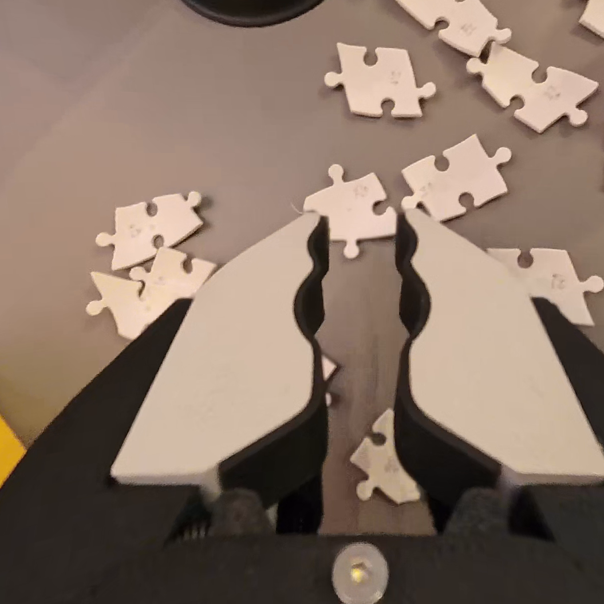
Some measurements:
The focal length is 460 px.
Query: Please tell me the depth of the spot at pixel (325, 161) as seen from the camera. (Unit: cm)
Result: 17.4
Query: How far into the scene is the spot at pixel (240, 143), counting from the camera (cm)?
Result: 18.3
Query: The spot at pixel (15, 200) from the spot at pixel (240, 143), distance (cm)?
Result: 10.1
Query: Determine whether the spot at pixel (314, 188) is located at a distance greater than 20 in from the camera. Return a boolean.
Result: false
